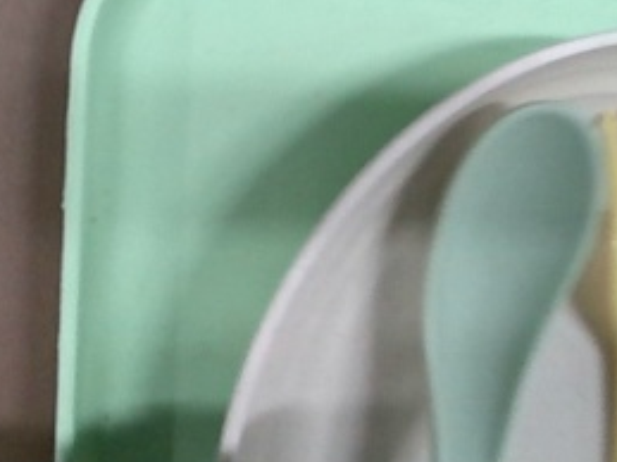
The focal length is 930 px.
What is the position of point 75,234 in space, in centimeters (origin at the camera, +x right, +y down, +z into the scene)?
(-4.1, 0.1, 16.6)

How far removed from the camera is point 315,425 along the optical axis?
0.188 metres

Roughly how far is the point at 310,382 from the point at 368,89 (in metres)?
0.062

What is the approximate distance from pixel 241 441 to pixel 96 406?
0.097 feet

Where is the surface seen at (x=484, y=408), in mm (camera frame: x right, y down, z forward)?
(34, 34, 176)

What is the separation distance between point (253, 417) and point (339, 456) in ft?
0.076

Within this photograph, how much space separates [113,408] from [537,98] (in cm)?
10.7

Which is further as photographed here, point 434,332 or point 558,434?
point 558,434

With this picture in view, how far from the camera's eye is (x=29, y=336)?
0.596 ft

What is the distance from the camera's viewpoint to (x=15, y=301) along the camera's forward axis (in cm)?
18.0

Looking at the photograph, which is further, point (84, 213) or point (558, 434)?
point (558, 434)

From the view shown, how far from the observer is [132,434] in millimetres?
185

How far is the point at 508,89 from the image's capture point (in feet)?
0.605

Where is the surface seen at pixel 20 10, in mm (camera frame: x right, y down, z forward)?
(-54, -41, 173)

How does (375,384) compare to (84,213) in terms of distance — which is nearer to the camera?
(84,213)

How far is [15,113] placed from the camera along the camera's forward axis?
17.5cm

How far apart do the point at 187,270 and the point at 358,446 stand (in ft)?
0.167

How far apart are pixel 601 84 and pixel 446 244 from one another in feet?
0.179

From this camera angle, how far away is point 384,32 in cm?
19.2

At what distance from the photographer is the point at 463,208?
0.172 m

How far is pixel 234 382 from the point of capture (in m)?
0.190
